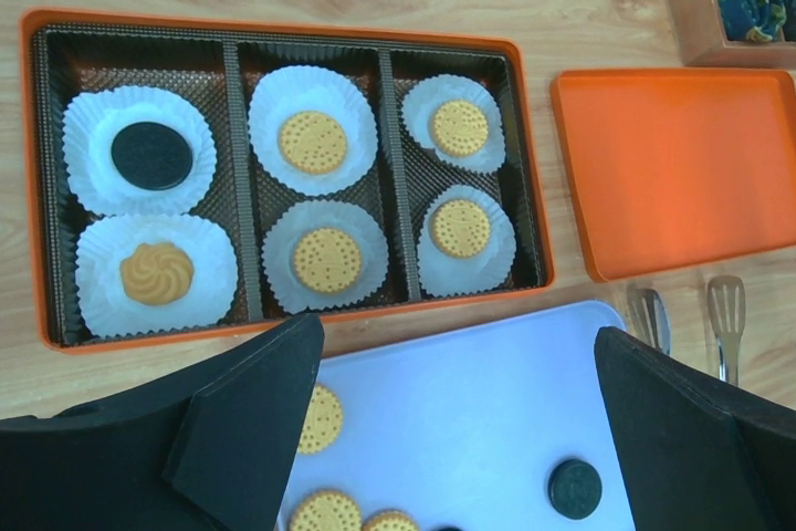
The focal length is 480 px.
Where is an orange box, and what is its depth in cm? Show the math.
Position in the image: (692, 176)
Edge pixels: (672, 70), (709, 261)
Span in the image = √((709 - 672)² + (261 - 70)²) = 195 px
Actual span ≈ 20.5 cm
Depth = focal length · actual span / span in the image = 480 · 20.5 / 195 = 50.5 cm
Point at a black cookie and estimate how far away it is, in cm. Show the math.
Position in the image: (152, 152)
Edge pixels: (152, 123), (152, 189)
Span in the image = 189 - 123 = 66 px
Actual span ≈ 4.6 cm
Depth = focal length · actual span / span in the image = 480 · 4.6 / 66 = 33.5 cm
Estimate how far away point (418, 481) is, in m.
0.359
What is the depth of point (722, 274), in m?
0.490
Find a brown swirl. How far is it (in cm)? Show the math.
Position in the image: (158, 266)
Edge pixels: (155, 245), (158, 305)
Span in the image = √((158 - 155)² + (305 - 245)²) = 60 px
Actual span ≈ 3.9 cm
Depth = focal length · actual span / span in the image = 480 · 3.9 / 60 = 31.2 cm
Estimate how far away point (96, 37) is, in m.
0.290
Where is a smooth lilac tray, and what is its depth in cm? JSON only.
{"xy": [471, 401], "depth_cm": 38.0}
